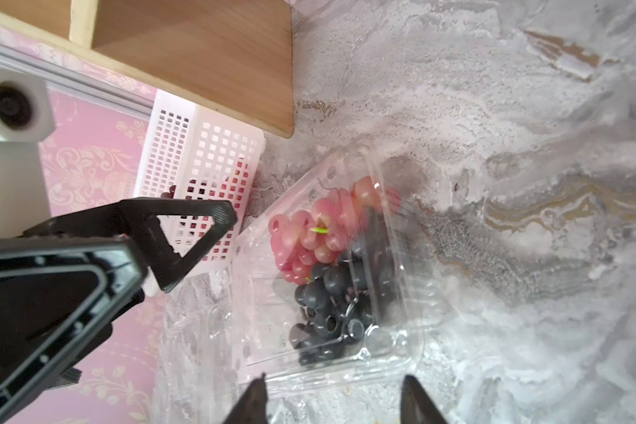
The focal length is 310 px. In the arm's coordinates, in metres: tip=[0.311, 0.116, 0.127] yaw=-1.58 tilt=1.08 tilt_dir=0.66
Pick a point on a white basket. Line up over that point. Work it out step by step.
White basket: pixel (203, 149)
Going straight down, the gripper lands at: (492, 365)
Gap right in the picture ≈ -0.256 m
Gap up in the picture ≈ 0.199 m
Picture right, in the arm's axes = (cos(yaw), sin(yaw)) = (cos(-1.58), sin(-1.58)) = (-0.009, -1.000)
Picture up, in the arm's axes = (-sin(yaw), cos(yaw)) = (1.000, -0.009)
Move = gap right × picture right + gap up × picture up = -0.256 × (-0.009, -1.000) + 0.199 × (1.000, -0.009) = (0.201, 0.254) m
New position = tip + move = (0.311, 0.116) + (0.201, 0.254) = (0.512, 0.370) m
Length of the move = √(0.201² + 0.254²) = 0.324 m
Lined up before moving (within 0.02 m)? 0.324 ≥ 0.02, so no
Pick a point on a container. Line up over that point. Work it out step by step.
Container: pixel (266, 311)
Going straight down, the gripper lands at: (492, 365)
Gap right in the picture ≈ -0.252 m
Gap up in the picture ≈ 0.032 m
Picture right, in the arm's axes = (cos(yaw), sin(yaw)) = (cos(-1.58), sin(-1.58)) = (-0.009, -1.000)
Picture up, in the arm's axes = (-sin(yaw), cos(yaw)) = (1.000, -0.009)
Move = gap right × picture right + gap up × picture up = -0.252 × (-0.009, -1.000) + 0.032 × (1.000, -0.009) = (0.034, 0.252) m
New position = tip + move = (0.311, 0.116) + (0.034, 0.252) = (0.345, 0.368) m
Length of the move = √(0.034² + 0.252²) = 0.254 m
Lined up before moving (within 0.02 m)? 0.254 ≥ 0.02, so no
